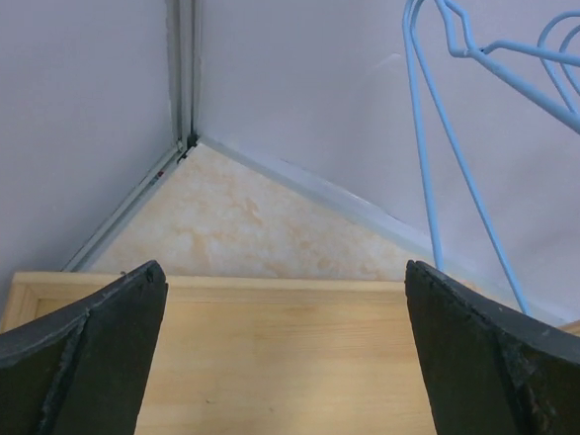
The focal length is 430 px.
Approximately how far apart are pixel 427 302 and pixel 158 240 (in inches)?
19.79

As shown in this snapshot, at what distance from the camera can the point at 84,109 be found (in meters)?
0.460

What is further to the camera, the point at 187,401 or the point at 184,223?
the point at 184,223

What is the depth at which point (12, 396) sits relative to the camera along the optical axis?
0.066 m

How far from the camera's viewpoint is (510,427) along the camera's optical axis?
0.261 feet

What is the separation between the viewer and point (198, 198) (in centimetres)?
62.7

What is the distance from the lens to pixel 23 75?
367 mm

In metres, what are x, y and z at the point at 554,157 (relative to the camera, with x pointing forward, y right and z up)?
(0.486, 0.302, 0.068)

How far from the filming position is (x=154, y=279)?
0.447ft

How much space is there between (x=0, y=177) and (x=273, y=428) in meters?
0.385

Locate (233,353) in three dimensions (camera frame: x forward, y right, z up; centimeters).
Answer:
(51.6, -6.8, -16.5)

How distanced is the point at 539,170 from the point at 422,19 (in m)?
0.228

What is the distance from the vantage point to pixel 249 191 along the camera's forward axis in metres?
0.650

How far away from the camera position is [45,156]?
0.440m

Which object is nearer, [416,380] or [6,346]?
[6,346]

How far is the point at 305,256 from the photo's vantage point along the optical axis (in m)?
0.609

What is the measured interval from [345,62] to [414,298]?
42.7 centimetres

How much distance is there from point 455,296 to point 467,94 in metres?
0.430

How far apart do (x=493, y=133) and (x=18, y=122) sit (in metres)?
0.499

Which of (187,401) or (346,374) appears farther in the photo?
(346,374)

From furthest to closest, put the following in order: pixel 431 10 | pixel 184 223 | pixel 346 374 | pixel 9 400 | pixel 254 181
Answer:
pixel 254 181, pixel 184 223, pixel 346 374, pixel 431 10, pixel 9 400

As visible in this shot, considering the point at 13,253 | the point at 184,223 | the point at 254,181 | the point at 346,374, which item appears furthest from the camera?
the point at 254,181

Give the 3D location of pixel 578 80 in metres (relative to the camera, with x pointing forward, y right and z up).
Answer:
(0.417, 0.283, 0.134)
